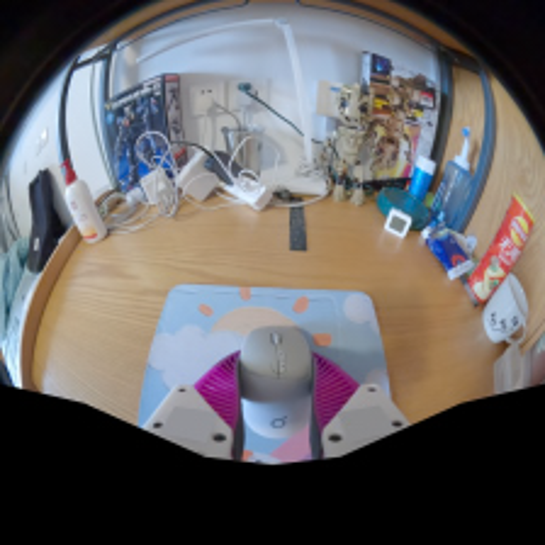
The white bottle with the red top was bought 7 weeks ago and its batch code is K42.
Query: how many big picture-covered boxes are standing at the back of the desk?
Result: Two boxes
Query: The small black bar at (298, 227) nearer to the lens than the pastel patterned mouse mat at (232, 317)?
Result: No
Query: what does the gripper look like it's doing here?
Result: It seems to be picking up or placing a grey computer mouse on the mat.
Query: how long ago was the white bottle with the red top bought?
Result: It was bought 7 weeks ago.
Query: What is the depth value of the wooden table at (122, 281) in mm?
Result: Approx. 266 mm
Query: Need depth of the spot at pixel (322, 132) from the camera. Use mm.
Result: Approx. 391 mm
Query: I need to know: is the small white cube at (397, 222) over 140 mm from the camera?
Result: Yes
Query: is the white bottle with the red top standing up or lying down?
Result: It's standing upright.
